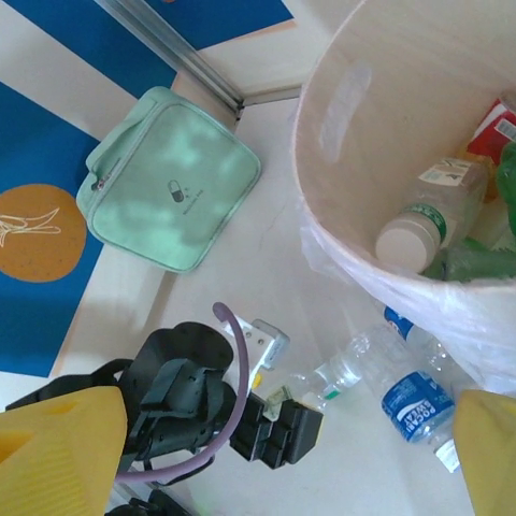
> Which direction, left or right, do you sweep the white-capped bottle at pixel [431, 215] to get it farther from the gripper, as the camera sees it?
right
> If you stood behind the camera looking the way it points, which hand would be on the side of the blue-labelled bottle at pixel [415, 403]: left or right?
right
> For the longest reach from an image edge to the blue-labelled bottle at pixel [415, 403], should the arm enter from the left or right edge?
left
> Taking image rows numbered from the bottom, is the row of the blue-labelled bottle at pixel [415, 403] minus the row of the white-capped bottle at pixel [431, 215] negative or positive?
negative
